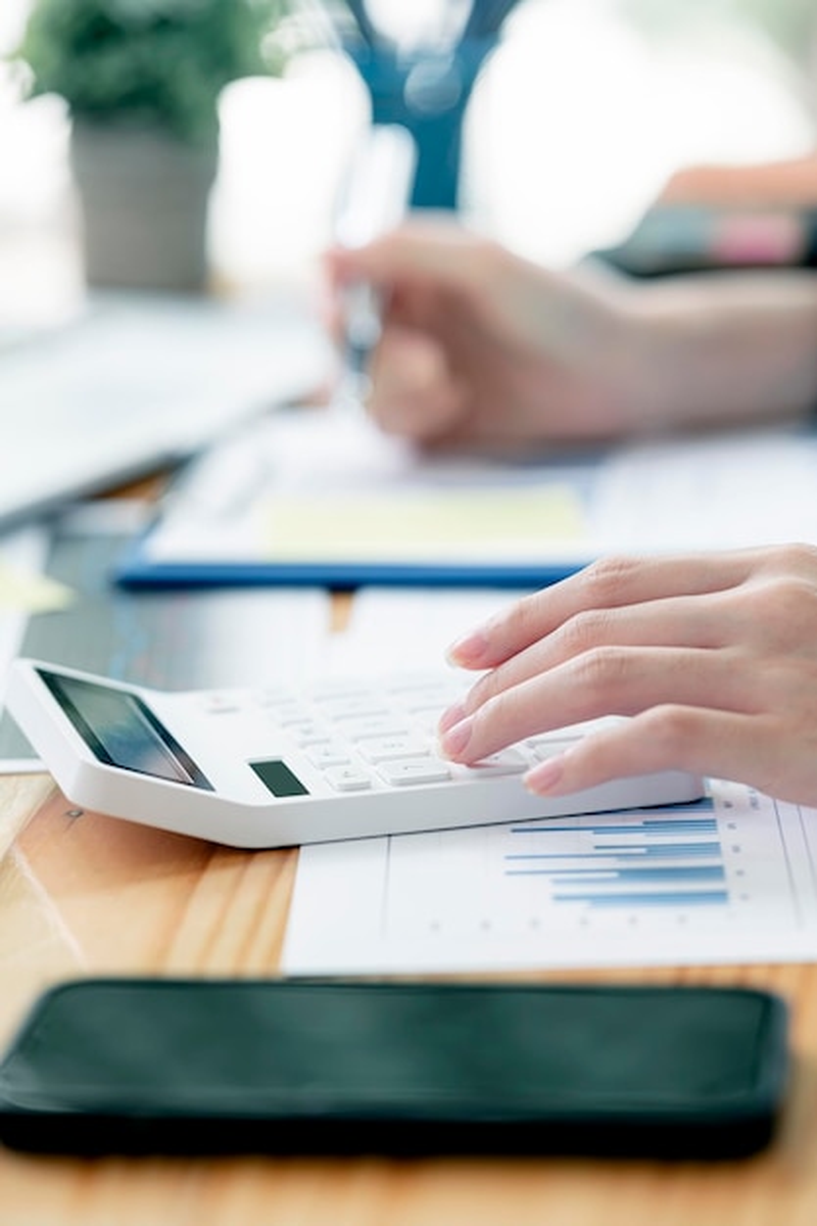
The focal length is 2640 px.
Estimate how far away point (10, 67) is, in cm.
118.3
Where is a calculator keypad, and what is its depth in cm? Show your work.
Position in the image: (373, 731)
Endpoints: (200, 704), (561, 747)
Span in pixels = √((561 - 200)² + (747 - 704)²) = 364 px
Real span ≈ 9.2 cm
Distance from the camera = focal length · real span / span in pixels = 2640 · 9.2 / 364 = 66.7 cm
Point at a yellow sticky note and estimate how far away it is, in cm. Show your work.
Position in the image: (424, 525)
Endpoints: (263, 529), (584, 521)
Span in pixels = √((584 - 263)² + (529 - 521)²) = 321 px
Real span ≈ 10.7 cm
Distance from the camera = focal length · real span / span in pixels = 2640 · 10.7 / 321 = 88.0 cm
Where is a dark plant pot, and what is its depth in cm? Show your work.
Position in the image: (142, 208)
Endpoints: (112, 126), (171, 290)
Span in pixels = √((171 - 112)² + (290 - 126)²) = 174 px
Real span ≈ 8.2 cm
Distance from the camera = focal length · real span / span in pixels = 2640 · 8.2 / 174 = 124.4 cm
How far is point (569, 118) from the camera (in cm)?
147.0
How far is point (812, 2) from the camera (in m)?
1.416
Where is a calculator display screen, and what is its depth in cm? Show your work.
Position in the image: (124, 731)
Endpoints: (38, 670), (210, 790)
Span in pixels = √((210 - 38)² + (790 - 670)²) = 210 px
Real span ≈ 5.2 cm
Distance from the camera = focal length · real span / span in pixels = 2640 · 5.2 / 210 = 65.4 cm
